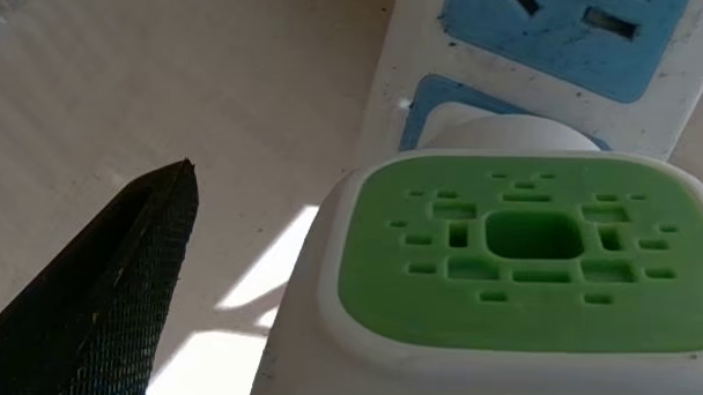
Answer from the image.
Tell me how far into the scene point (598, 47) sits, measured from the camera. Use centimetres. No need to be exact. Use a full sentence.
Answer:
The depth at point (598, 47) is 13 cm.
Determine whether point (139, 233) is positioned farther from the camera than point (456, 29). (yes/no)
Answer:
no
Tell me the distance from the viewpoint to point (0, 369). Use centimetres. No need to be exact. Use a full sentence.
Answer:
Looking through the camera, point (0, 369) is about 8 cm away.
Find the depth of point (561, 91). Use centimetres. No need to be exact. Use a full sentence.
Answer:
The distance from the camera to point (561, 91) is 13 cm.
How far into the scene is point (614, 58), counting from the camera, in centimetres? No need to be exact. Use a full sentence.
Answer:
Point (614, 58) lies at roughly 13 cm from the camera.
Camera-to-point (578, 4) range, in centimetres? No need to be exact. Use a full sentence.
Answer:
The camera sees point (578, 4) at a depth of 12 cm.
